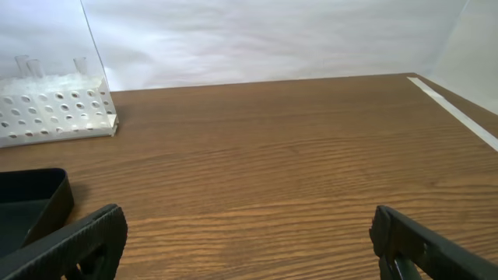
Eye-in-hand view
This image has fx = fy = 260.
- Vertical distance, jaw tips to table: 16.0 cm
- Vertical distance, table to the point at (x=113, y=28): 13.2 cm
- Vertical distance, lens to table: 24.0 cm
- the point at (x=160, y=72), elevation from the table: 3.4 cm
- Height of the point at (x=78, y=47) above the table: 9.8 cm
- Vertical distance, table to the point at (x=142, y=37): 11.1 cm
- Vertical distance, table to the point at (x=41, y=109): 5.7 cm
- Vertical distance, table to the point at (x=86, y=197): 0.0 cm
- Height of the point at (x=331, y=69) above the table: 2.0 cm
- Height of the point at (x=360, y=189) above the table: 0.0 cm
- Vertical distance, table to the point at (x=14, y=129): 3.0 cm
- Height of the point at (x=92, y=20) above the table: 14.8 cm
